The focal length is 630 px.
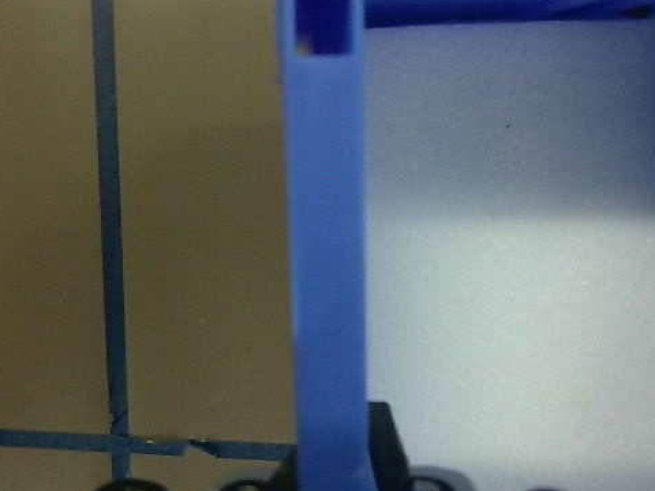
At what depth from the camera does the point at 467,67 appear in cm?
20.5

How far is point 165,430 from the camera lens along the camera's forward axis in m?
0.33

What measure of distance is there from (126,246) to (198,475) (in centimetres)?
12.7

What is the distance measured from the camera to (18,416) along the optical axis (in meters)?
0.33

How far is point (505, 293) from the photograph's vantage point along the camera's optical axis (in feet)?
0.73

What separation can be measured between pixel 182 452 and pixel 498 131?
23.3 centimetres

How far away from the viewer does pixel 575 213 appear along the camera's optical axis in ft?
0.71

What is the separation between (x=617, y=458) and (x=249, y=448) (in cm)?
17.6

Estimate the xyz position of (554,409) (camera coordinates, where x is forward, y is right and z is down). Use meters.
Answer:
(0.235, 0.082, 0.059)

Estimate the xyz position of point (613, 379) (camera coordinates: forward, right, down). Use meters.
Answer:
(0.233, 0.103, 0.048)

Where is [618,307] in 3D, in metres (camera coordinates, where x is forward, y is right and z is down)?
(0.227, 0.102, 0.022)

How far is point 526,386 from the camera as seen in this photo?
0.23 metres

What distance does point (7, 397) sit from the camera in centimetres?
32.9

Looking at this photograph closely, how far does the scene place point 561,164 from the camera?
8.40 inches

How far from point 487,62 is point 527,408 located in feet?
0.41

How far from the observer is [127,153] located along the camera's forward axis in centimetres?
30.0

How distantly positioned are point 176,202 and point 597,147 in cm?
18.8

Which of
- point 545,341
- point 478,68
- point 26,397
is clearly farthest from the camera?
point 26,397

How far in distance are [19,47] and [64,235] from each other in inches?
3.65

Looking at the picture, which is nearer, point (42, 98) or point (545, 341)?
point (545, 341)

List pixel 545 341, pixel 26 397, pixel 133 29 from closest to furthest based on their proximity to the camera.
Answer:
pixel 545 341 → pixel 133 29 → pixel 26 397

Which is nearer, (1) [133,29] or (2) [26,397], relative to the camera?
(1) [133,29]

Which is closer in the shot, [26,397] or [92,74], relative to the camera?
[92,74]
